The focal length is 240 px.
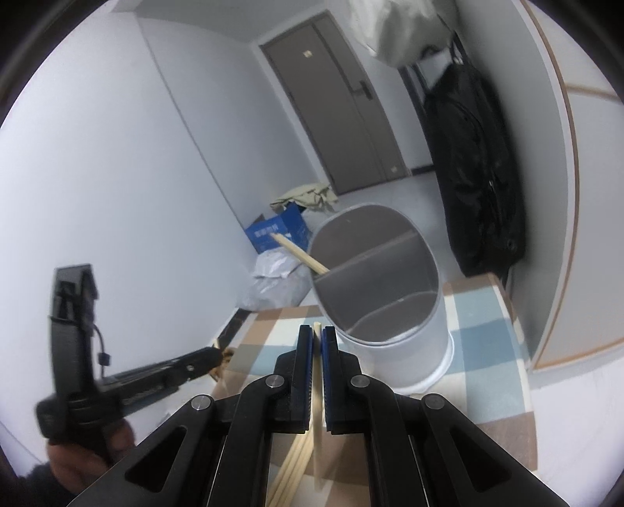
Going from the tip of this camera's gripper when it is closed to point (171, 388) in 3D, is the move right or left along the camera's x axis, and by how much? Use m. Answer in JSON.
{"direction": "left", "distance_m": 0.101}

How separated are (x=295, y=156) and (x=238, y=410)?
2.409 meters

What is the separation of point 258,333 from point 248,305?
0.893 metres

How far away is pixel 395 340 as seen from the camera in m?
0.177

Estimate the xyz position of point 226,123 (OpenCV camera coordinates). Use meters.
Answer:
(-0.656, -1.064, 1.405)

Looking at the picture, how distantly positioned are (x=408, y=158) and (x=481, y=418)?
2.479 m

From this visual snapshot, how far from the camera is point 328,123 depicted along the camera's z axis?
2173 mm

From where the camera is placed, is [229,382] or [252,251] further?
[252,251]

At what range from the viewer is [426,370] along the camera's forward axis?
0.676 feet

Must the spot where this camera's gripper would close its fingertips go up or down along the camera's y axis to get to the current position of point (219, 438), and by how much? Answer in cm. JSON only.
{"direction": "down", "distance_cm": 2.1}

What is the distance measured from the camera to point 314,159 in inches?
95.19

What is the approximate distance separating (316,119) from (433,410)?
2.671 m

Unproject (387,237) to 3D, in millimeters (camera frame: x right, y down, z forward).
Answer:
(68, -32, 227)

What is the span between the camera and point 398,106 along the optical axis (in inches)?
71.70

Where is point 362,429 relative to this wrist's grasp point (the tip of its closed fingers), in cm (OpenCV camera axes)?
(1.4, 1.6, -6.4)

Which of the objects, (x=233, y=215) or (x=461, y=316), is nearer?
(x=461, y=316)

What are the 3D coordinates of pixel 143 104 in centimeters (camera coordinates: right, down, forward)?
(-96.0, -92.0, 81.6)

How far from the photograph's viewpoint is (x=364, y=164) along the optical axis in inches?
92.12

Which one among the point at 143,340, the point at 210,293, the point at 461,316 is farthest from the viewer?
the point at 210,293

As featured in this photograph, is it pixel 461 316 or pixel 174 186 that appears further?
pixel 174 186

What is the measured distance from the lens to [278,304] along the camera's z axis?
1.129 meters

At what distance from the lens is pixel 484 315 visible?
25.2 cm

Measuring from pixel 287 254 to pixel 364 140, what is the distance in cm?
161.1

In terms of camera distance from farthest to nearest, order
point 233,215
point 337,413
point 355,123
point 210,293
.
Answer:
point 355,123 > point 233,215 > point 210,293 > point 337,413

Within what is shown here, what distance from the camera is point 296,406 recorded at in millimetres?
70

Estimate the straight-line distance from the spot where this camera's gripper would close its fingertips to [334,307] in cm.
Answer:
8.3

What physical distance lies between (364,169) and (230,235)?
5.531 ft
